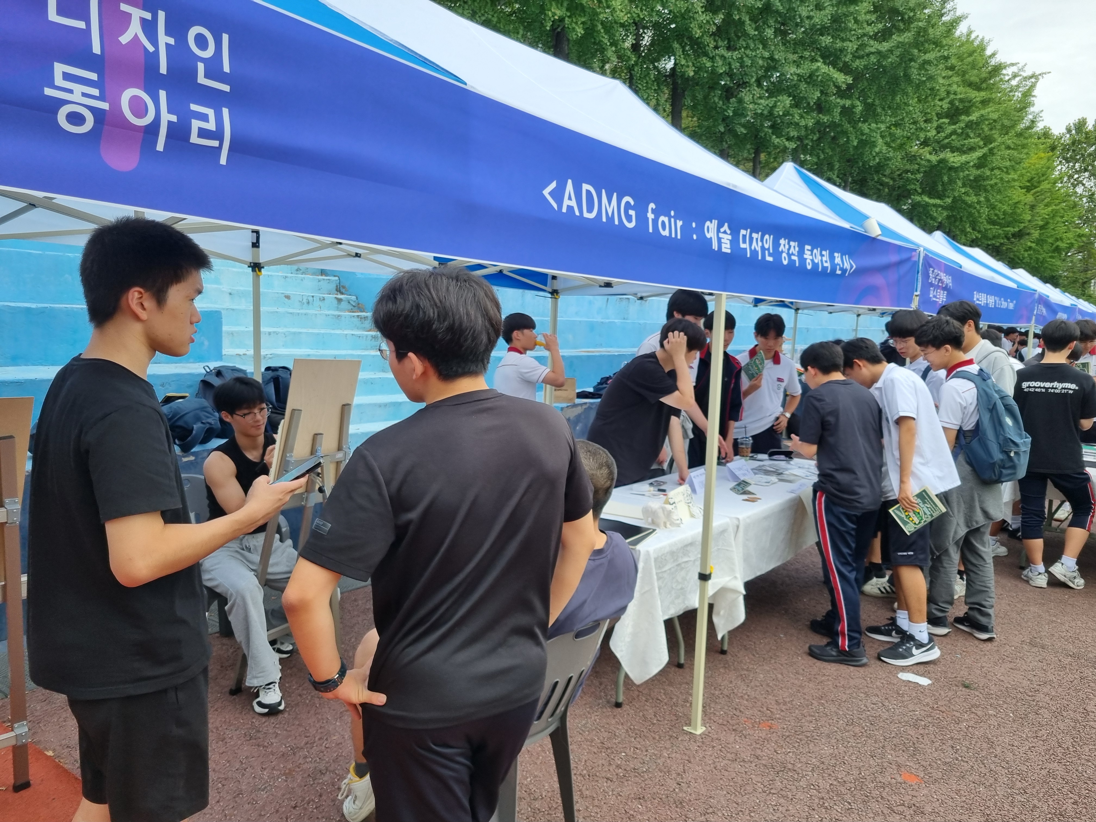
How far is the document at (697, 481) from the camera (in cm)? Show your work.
Edges: (699, 467), (698, 495)
Real span ≈ 14.4 cm
Span in the image = √((699 - 698)² + (495 - 467)²) = 28 px
Focal length ≈ 820 px
Distance from the camera = focal length × real span / span in the image = 820 × 14.4 / 28 = 421.7 cm
